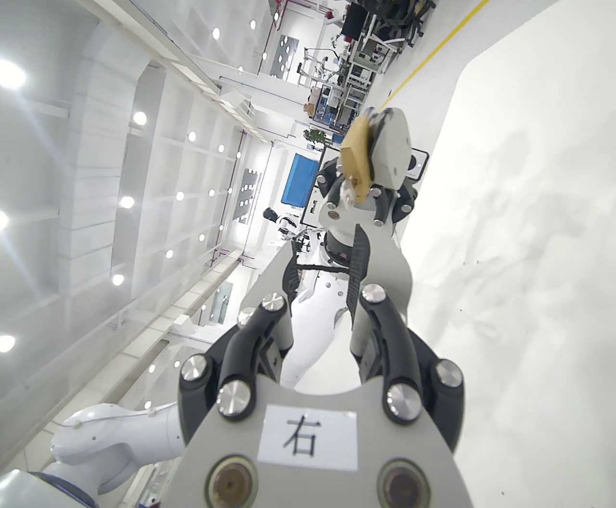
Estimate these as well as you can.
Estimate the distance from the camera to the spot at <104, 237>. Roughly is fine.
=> 3.3 meters
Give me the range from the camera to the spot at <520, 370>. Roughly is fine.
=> 0.2 meters
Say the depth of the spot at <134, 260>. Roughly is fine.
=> 4.0 meters
